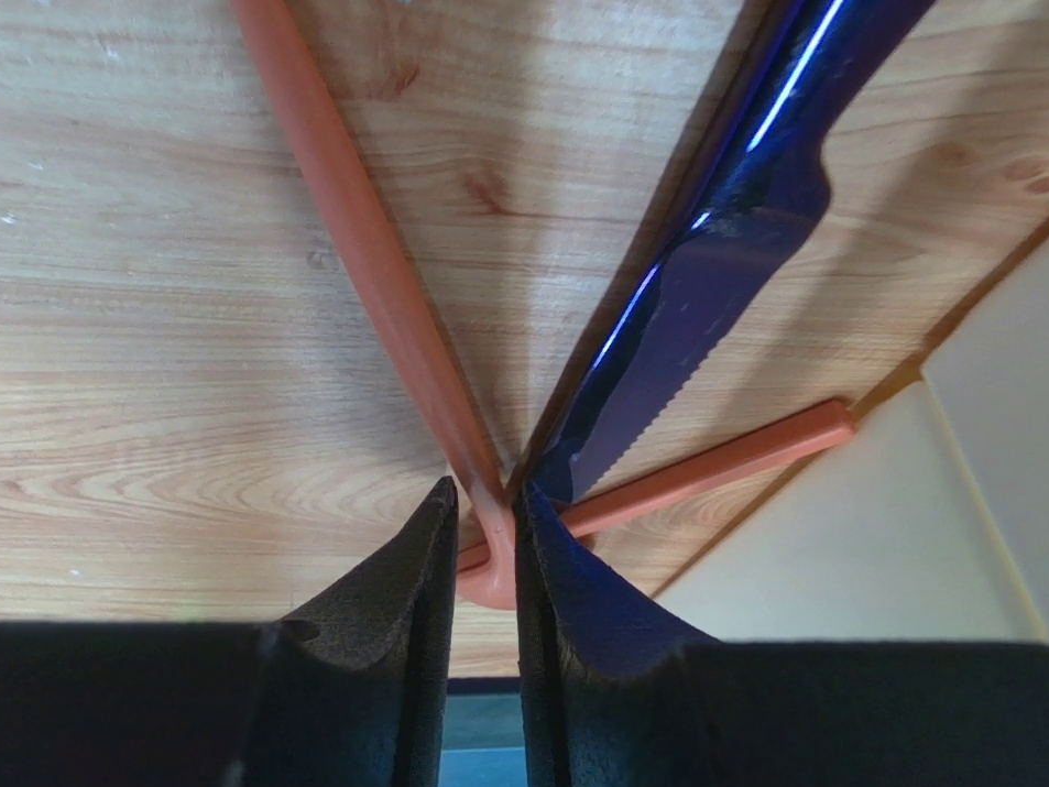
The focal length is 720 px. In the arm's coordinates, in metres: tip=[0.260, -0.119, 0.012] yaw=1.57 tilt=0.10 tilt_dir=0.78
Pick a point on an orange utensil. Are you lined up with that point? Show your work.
Orange utensil: pixel (354, 248)
Spot straight below the gripper: (484, 466)
Offset right in the picture ~ -0.017 m
Offset up in the picture ~ 0.068 m
Picture right, in the arm's axes = (cos(yaw), sin(yaw)) = (cos(1.57), sin(1.57)) = (0.001, 1.000)
Picture up, in the arm's axes = (-sin(yaw), cos(yaw)) = (-1.000, 0.001)
Move = offset right * picture right + offset up * picture up = -0.017 * (0.001, 1.000) + 0.068 * (-1.000, 0.001) = (-0.068, -0.017) m
New position = tip + move = (0.260, -0.119) + (-0.068, -0.017) = (0.192, -0.136) m
Distance to move = sqrt((-0.068)**2 + (-0.017)**2) = 0.070 m
Lined up (within 0.02 m)? 0.070 >= 0.02, so no
